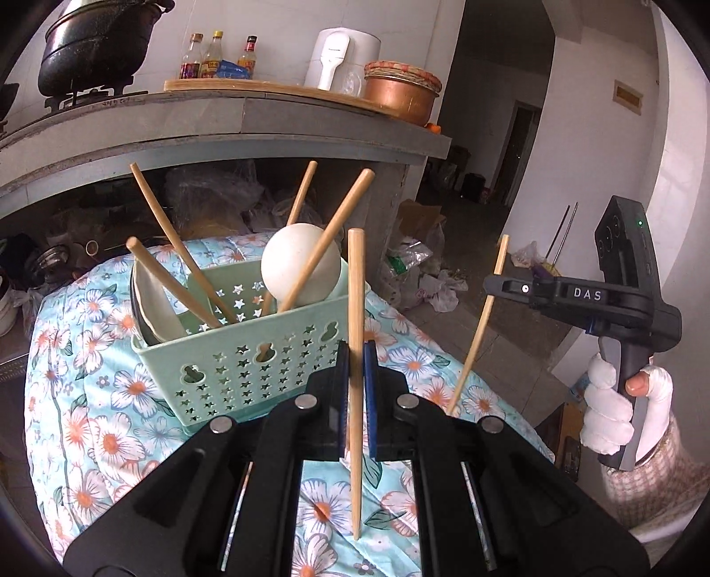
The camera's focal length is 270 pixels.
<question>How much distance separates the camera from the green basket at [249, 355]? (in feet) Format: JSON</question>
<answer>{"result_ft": 0.6}</answer>
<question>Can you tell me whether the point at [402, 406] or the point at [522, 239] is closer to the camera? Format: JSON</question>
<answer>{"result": "point at [402, 406]"}</answer>
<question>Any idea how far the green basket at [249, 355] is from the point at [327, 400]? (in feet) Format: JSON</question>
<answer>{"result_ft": 0.4}</answer>
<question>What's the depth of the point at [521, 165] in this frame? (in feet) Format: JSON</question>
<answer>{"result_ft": 12.2}</answer>
